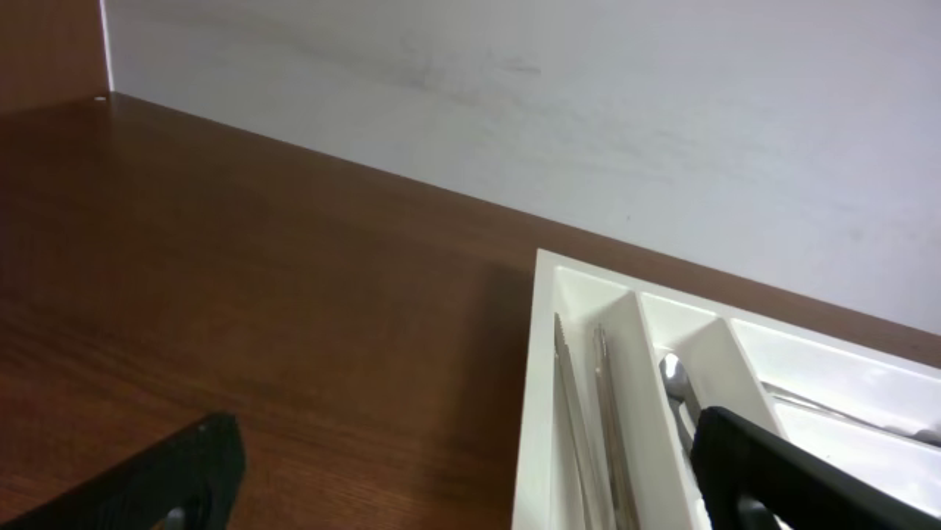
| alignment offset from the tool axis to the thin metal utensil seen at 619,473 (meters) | right: 0.097, down: 0.186 |
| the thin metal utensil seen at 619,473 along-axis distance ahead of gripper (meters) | 0.149 |
